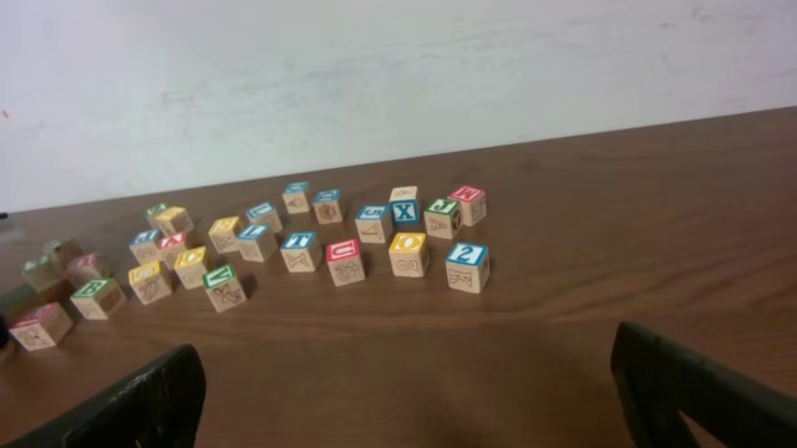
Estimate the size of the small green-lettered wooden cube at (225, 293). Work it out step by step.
Real size ~ 3.8 cm
Edge pixels: (216, 270), (231, 307)
Size in pixels = sqrt((231 - 216)**2 + (307 - 270)**2) = 40 px
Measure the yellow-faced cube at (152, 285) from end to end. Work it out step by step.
Real size ~ 3.9 cm
Edge pixels: (142, 265), (159, 299)
Size in pixels = sqrt((159 - 142)**2 + (299 - 265)**2) = 38 px
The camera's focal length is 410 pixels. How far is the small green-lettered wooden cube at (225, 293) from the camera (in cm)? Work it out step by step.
Distance from the camera = focal length * real size / size in pixels = 410 * 3.8 / 40 = 39.0 cm
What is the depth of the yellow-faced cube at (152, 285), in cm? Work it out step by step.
Distance from the camera = focal length * real size / size in pixels = 410 * 3.9 / 38 = 42.1 cm
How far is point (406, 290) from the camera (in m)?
0.367
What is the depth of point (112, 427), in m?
0.067
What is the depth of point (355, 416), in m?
0.270
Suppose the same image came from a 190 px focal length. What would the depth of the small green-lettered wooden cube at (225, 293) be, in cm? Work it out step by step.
Distance from the camera = focal length * real size / size in pixels = 190 * 3.8 / 40 = 18.1 cm
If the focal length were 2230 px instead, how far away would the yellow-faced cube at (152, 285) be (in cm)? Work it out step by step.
Distance from the camera = focal length * real size / size in pixels = 2230 * 3.9 / 38 = 228.9 cm
